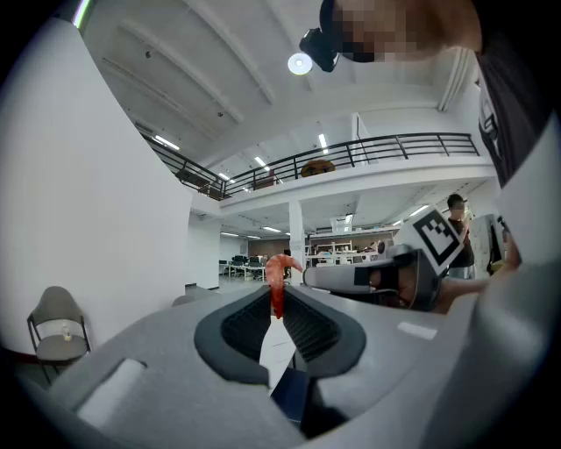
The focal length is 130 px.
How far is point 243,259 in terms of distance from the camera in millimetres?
6825

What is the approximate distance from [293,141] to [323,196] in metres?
4.32

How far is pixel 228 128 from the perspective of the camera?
4.59 meters

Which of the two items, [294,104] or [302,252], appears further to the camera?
[294,104]

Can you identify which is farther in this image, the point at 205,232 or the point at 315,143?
the point at 315,143

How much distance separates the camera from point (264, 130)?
402.6 centimetres

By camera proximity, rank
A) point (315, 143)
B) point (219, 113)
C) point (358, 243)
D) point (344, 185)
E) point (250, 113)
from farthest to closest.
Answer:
point (358, 243) > point (315, 143) > point (250, 113) > point (219, 113) > point (344, 185)

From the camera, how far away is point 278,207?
10.697 ft

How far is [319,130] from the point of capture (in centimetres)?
484.6

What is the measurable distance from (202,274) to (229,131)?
5.78 metres

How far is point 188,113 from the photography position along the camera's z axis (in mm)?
3497

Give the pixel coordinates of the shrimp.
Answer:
(277, 279)

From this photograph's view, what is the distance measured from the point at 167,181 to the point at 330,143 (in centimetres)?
648.4

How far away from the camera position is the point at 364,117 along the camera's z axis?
9.580ft

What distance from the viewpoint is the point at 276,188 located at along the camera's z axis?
298.2 cm

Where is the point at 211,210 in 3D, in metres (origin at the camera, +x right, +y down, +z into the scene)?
(-1.928, -0.355, 3.543)

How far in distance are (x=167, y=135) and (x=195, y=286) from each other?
20.627 feet

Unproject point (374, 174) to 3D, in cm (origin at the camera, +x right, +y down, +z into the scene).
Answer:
(192.0, -97.1, 222.7)
